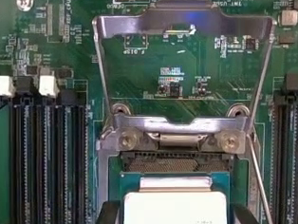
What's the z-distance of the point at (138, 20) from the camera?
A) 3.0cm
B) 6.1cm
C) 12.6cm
C
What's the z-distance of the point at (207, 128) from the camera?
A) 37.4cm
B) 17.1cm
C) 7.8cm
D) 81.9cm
B
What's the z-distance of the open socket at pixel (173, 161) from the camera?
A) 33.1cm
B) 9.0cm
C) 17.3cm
C
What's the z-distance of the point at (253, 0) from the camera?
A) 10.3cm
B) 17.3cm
B
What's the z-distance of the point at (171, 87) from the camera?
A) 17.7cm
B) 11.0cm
A
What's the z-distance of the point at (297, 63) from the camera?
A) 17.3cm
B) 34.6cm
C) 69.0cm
A
